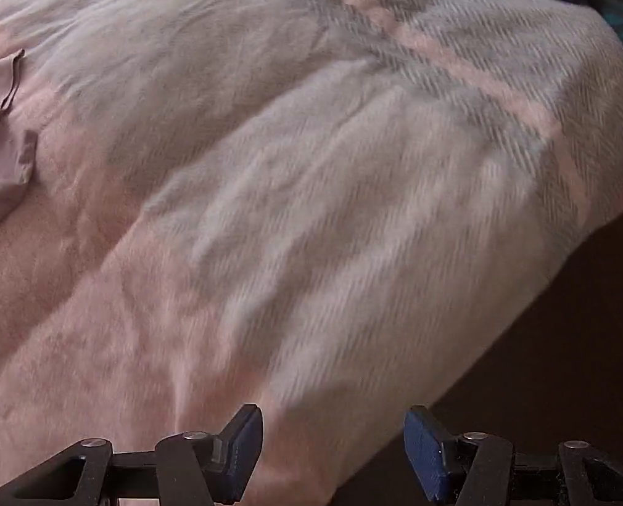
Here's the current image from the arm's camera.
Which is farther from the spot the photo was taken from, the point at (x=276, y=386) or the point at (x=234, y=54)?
point at (x=234, y=54)
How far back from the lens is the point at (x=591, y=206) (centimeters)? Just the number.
32.9
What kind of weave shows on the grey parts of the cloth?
They have a slanting, herringbone-like weave.
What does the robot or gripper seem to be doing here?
Possibly handling fabric on a bed
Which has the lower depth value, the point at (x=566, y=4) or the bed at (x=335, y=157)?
bed at (x=335, y=157)
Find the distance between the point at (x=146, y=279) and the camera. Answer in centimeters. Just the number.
29.4
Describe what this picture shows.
A pink and grey blanket is spread over what looks like a bed, with a dark area beside it, a bit of mauve cloth at the left edge and two black gripper fingers at the bottom.
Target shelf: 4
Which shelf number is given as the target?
Shelf 4
